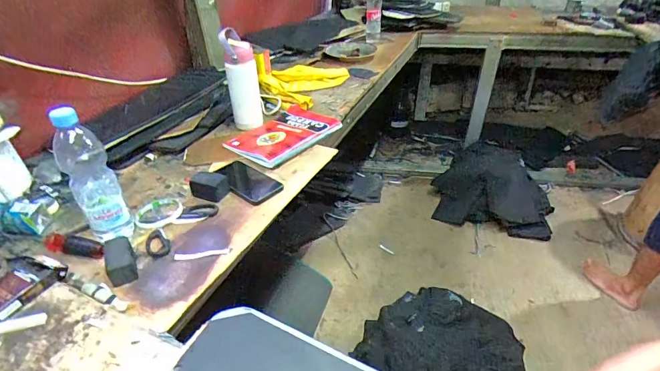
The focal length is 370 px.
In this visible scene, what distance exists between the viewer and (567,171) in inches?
79.50

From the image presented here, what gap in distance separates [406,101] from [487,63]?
547 mm

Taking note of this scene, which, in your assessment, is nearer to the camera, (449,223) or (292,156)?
(292,156)

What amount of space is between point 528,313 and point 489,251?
0.303m

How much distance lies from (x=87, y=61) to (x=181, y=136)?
1.336ft

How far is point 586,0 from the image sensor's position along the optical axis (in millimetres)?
1849

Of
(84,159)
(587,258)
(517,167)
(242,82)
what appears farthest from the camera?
(517,167)

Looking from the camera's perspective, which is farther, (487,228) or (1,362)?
(487,228)

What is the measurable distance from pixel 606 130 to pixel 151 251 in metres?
2.547

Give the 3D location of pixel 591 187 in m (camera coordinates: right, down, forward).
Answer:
(1.367, 0.009, 1.951)

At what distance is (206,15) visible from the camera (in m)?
1.133

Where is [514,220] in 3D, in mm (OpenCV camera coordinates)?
(869, 166, 1762)

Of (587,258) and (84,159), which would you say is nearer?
(84,159)

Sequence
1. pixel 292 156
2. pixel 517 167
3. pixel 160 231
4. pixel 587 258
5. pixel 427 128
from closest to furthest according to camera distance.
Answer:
pixel 160 231 < pixel 292 156 < pixel 587 258 < pixel 517 167 < pixel 427 128

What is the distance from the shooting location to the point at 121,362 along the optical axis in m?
0.462

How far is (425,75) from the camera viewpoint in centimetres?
207.4

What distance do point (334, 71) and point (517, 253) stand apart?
1143 mm

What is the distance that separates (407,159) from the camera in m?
2.173

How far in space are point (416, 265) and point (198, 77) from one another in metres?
1.146

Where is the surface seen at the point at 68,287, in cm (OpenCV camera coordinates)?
(-38.7, 15.1, 55.2)

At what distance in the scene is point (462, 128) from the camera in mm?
2394

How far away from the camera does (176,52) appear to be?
3.837ft

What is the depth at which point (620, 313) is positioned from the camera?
56.80 inches
